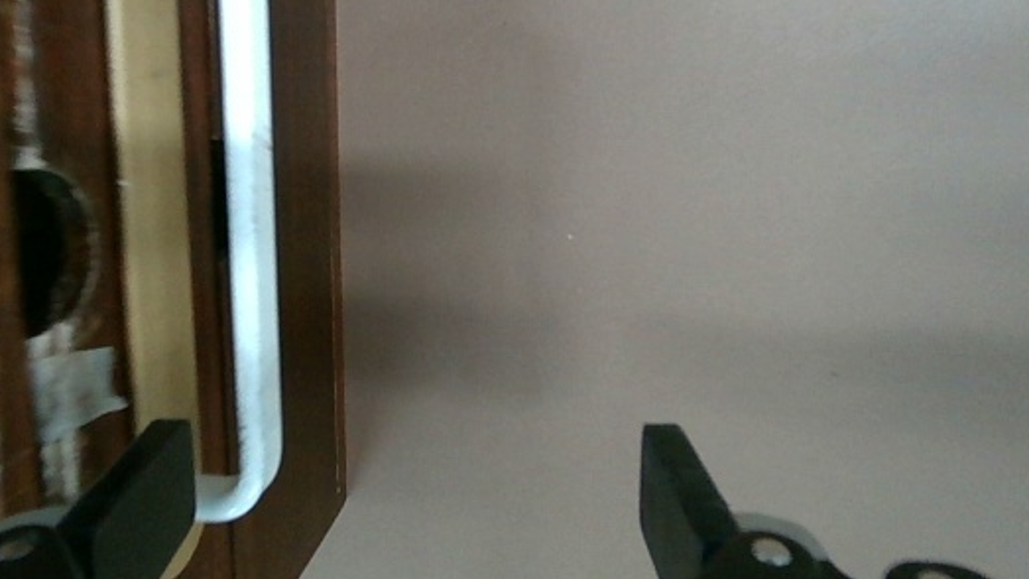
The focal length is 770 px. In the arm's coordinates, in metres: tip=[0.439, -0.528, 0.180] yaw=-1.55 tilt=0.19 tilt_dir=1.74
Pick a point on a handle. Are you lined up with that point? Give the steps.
Handle: at (225, 495)
Spot straight below the gripper: (521, 265)
Offset right in the picture: about -0.067 m
Offset up in the picture: about -0.034 m
Picture right, in the arm's axes = (cos(yaw), sin(yaw)) = (cos(-1.55), sin(-1.55)) = (0.021, -1.000)
Picture up, in the arm's axes = (-sin(yaw), cos(yaw)) = (1.000, 0.021)
Move = offset right * picture right + offset up * picture up = -0.067 * (0.021, -1.000) + (-0.034) * (1.000, 0.021) = (-0.035, 0.066) m
Goal = tip + move = (0.439, -0.528) + (-0.035, 0.066) = (0.404, -0.462) m
Length of the move = sqrt((-0.035)^2 + 0.066^2) = 0.075 m
Lined up (within 0.02 m)? 0.075 >= 0.02, so no
